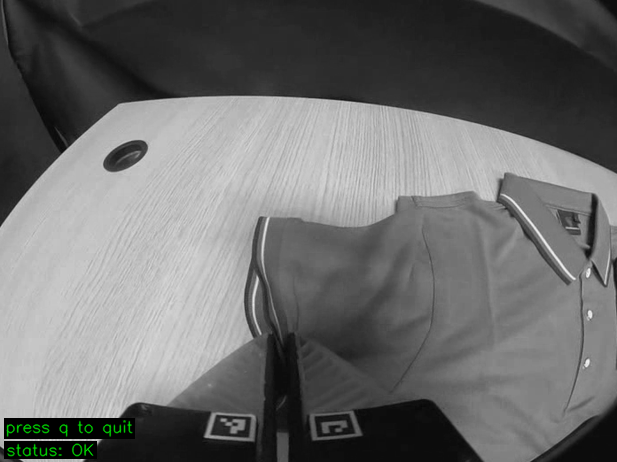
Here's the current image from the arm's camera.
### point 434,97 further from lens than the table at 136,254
yes

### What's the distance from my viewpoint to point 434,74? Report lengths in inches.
8.9 inches

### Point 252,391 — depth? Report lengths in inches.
3.4 inches

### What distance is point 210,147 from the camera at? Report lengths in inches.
9.2 inches

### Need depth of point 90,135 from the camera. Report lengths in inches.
10.7 inches

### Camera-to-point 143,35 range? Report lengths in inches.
8.6 inches

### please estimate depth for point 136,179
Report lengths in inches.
8.2 inches

